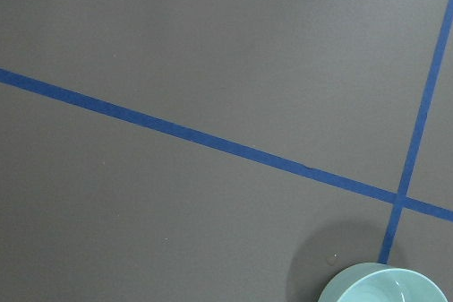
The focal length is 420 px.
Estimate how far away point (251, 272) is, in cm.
36.1
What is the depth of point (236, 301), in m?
0.360
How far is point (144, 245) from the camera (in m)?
0.345
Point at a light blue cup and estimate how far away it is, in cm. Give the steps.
Pixel: (371, 292)
Opposite edges: (321, 293), (442, 293)
Span in pixels = 442 - 321 = 121 px
Real span ≈ 9.9 cm
Distance = focal length × real span / span in pixels = 420 × 9.9 / 121 = 34.4 cm
